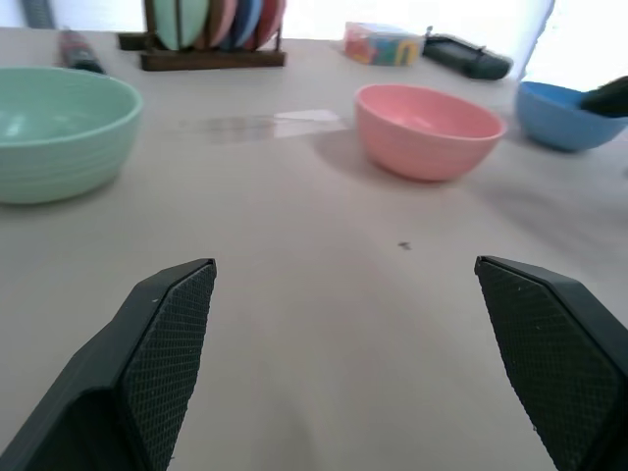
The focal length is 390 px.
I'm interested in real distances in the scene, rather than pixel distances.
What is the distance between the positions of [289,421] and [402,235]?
0.531 ft

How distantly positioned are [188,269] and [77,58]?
0.451 meters

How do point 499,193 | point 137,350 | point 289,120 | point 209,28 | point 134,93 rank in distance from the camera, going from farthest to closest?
point 209,28
point 289,120
point 499,193
point 134,93
point 137,350

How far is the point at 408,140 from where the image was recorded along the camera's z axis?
31.2 centimetres

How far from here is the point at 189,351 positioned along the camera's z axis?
0.269 ft

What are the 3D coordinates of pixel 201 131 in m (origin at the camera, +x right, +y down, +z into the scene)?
(-0.110, -0.104, 0.380)

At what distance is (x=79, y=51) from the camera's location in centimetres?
44.4

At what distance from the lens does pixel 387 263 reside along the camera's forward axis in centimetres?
25.1

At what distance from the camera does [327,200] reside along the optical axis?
30.4cm

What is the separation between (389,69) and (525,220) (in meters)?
0.476

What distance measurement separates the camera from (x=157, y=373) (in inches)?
2.61

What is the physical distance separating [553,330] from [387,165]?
291 mm

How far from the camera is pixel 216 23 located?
51.2 centimetres

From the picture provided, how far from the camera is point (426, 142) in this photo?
30.8cm

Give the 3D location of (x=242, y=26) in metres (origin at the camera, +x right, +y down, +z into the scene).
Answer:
(-0.099, -0.294, 0.533)

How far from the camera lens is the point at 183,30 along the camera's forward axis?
0.517 metres

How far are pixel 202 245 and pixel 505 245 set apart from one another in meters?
0.216

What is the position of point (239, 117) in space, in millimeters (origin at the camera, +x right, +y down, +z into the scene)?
(-81, -131, 422)

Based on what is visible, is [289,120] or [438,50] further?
[438,50]

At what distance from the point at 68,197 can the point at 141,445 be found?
0.248m

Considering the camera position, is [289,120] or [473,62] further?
[473,62]

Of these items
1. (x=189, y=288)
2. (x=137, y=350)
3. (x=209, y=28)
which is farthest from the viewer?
(x=209, y=28)
